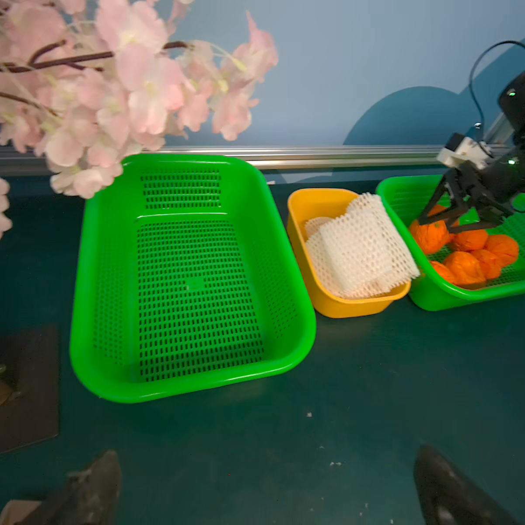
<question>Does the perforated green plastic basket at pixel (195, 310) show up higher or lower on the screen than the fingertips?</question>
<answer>Higher</answer>
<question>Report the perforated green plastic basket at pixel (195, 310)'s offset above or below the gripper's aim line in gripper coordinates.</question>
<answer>14.7 cm down</answer>
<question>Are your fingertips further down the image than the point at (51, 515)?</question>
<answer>No</answer>
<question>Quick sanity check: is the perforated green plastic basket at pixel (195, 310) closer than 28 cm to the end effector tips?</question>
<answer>No</answer>
